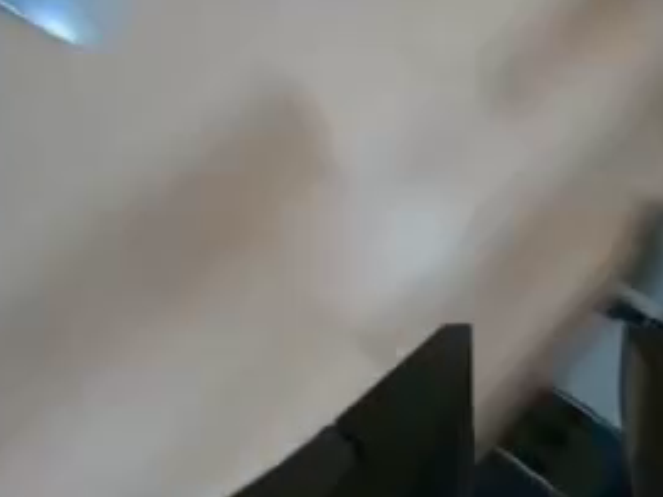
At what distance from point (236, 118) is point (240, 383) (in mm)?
100

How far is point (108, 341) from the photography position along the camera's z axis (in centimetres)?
26.1

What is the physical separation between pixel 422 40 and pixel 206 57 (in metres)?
0.087

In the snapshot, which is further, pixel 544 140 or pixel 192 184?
pixel 544 140

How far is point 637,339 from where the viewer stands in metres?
0.096

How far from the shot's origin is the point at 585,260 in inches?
16.71

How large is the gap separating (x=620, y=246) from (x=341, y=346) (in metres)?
0.204

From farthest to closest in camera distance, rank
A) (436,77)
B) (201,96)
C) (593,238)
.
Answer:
1. (593,238)
2. (436,77)
3. (201,96)

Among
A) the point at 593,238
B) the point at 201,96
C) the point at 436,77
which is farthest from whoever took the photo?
the point at 593,238

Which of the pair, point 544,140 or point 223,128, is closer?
point 223,128

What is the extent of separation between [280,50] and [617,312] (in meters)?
0.311

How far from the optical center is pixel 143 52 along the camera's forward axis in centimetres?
23.4

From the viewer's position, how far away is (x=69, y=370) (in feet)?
0.841

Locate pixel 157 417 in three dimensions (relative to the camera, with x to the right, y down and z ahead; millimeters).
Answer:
(-57, 57, 283)

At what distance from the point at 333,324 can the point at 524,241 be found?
4.60 inches

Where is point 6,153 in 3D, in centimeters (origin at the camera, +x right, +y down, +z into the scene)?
(-8.2, -2.5, 22.2)

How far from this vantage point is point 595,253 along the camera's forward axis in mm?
430

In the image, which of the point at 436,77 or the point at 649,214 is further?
the point at 649,214

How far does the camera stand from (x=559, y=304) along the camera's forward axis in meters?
0.424

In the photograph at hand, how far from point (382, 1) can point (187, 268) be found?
0.368ft

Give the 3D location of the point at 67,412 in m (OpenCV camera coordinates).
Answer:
(-0.079, 0.050, 0.261)

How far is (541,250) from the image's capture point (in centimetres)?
39.5

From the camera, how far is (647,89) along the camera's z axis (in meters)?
0.400
